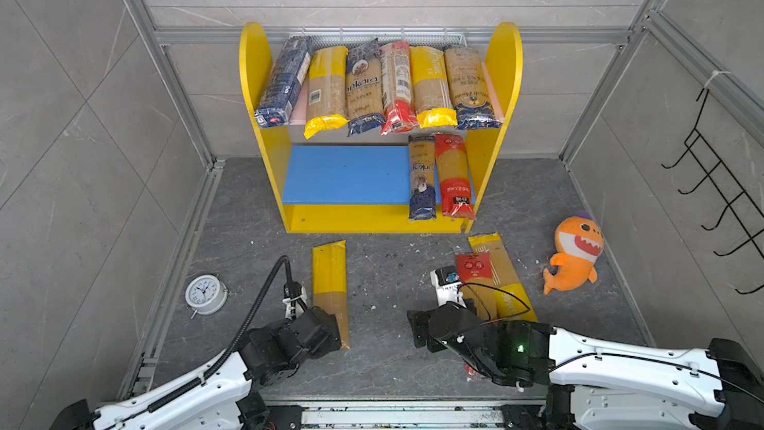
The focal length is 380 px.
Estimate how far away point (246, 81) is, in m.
0.681
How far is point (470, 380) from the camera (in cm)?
81.1
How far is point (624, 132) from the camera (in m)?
1.029
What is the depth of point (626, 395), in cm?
57.2
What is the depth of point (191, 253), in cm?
102.2
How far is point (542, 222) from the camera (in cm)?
108.0
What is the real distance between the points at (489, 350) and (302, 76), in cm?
61.1
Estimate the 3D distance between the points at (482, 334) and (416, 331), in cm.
15.2
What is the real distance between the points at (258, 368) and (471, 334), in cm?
31.3
